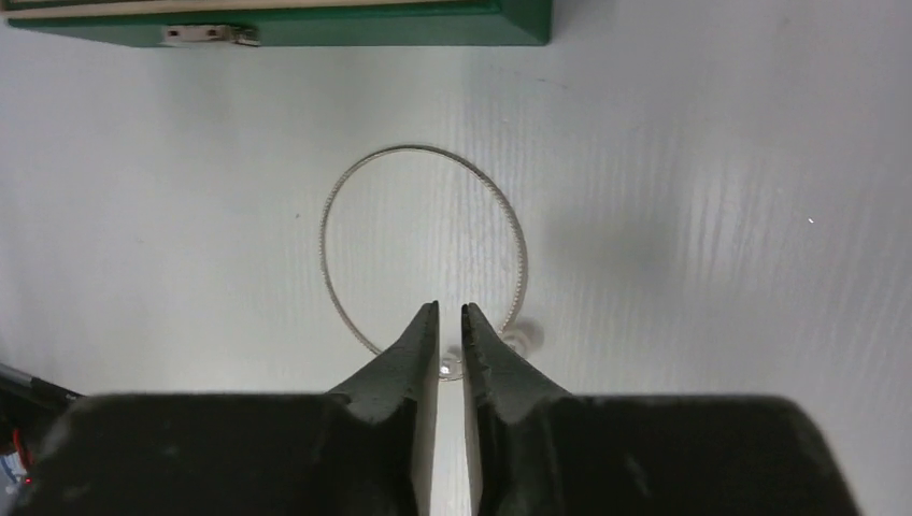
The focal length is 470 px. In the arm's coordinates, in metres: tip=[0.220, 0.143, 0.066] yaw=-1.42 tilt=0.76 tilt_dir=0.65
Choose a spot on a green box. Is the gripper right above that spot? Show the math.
Green box: pixel (125, 22)
Spot straight below the gripper: (506, 269)
Error right in the image ≈ -0.132 m
Error up in the image ≈ 0.098 m
Image right, in the arm's axes = (cos(yaw), sin(yaw)) = (cos(-1.42), sin(-1.42)) = (0.150, -0.989)
Image up, in the arm's axes = (-sin(yaw), cos(yaw)) = (0.989, 0.150)
Move = error right * image right + error up * image up = -0.132 * (0.150, -0.989) + 0.098 * (0.989, 0.150) = (0.077, 0.145) m
New position = tip + move = (0.220, 0.143) + (0.077, 0.145) = (0.297, 0.288) m
Distance to move = sqrt(0.077^2 + 0.145^2) = 0.164 m
Lined up (within 0.02 m)? 0.164 >= 0.02, so no
